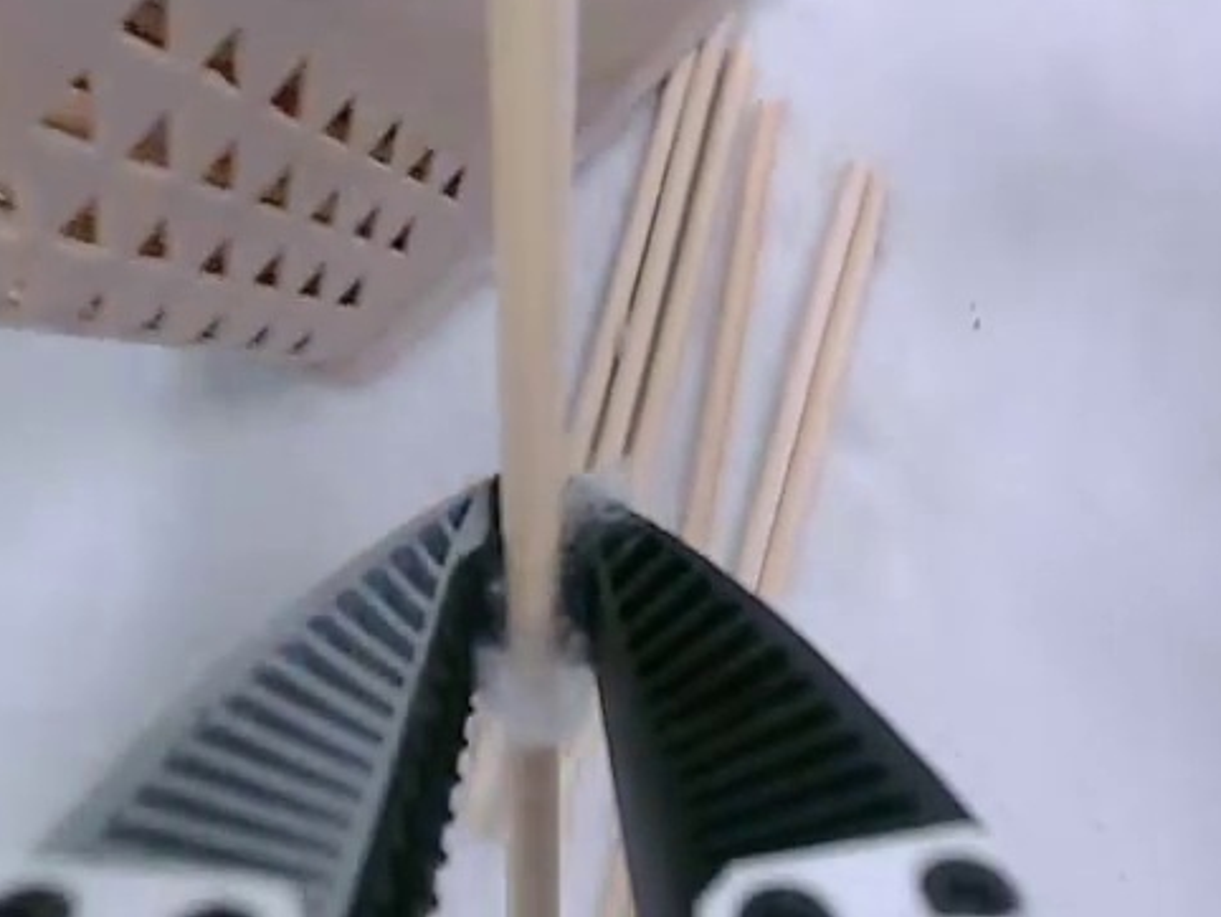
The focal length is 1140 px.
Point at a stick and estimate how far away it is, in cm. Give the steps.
Pixel: (738, 72)
Opposite edges: (635, 490), (743, 49)
Size in pixels = sqrt((743 - 635)^2 + (490 - 49)^2) = 454 px
True size ≈ 10.1 cm
Depth = focal length * true size / size in pixels = 1140 * 10.1 / 454 = 25.4 cm
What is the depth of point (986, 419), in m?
0.238
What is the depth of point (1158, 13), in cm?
24.0
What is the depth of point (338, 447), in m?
0.276
